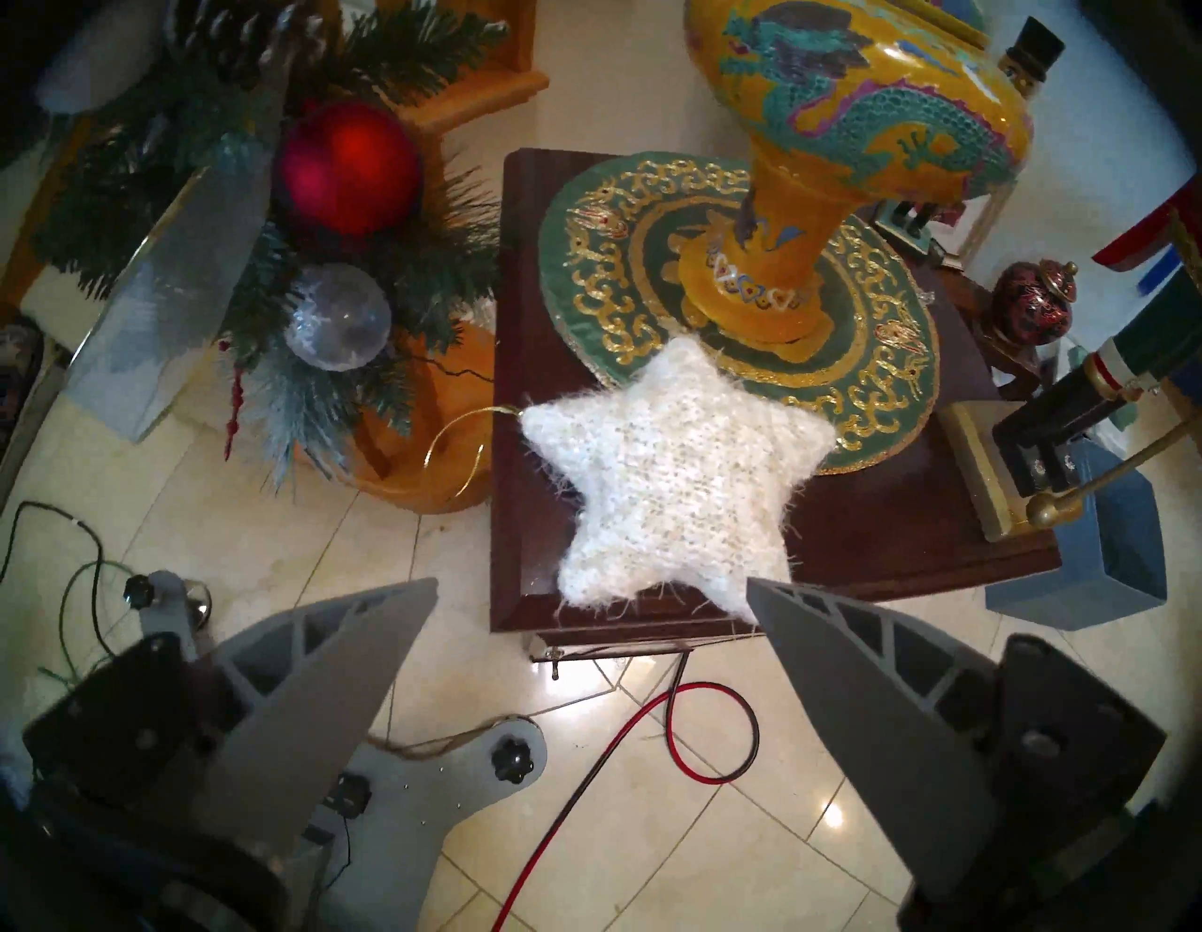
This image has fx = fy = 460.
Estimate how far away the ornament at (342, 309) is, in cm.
33.1
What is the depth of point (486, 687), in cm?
76.5
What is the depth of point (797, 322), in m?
0.251
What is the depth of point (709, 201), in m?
0.295
